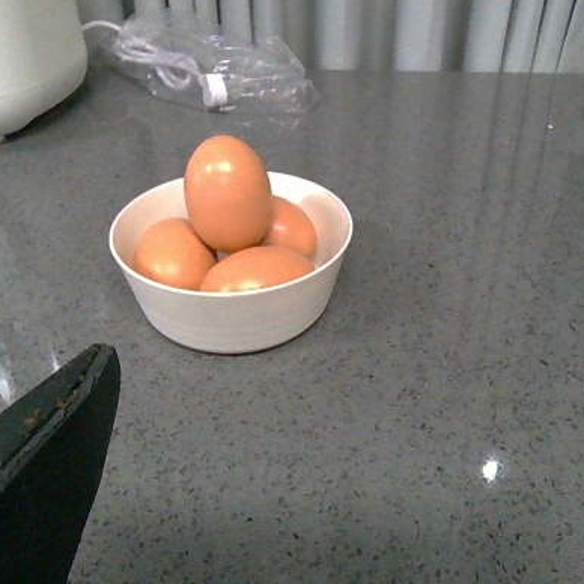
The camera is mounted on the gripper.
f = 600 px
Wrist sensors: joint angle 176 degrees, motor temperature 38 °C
Fingertips to the white bowl @ [235, 321], what's the distance (centimetres)? Use a full sentence. -> The Euclidean distance from the gripper fingertips to the white bowl @ [235, 321] is 16.8cm.
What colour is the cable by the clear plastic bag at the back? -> White
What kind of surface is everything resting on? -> A grey speckled countertop
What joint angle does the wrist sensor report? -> 176 degrees
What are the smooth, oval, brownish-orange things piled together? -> Eggs
